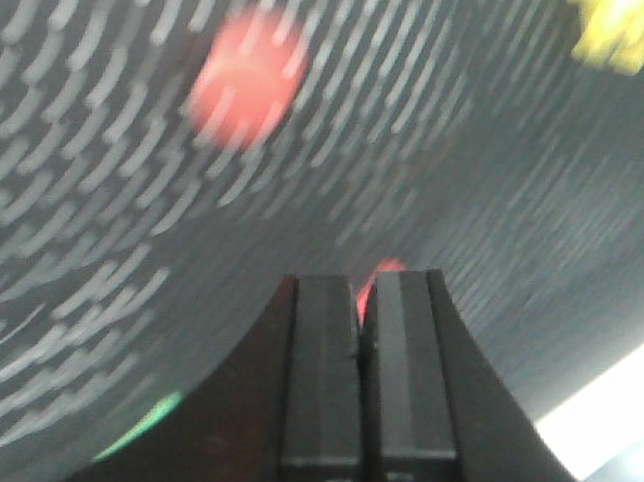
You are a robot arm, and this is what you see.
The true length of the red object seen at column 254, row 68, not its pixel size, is 2.4 inches.
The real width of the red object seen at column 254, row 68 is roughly 1.5 inches.
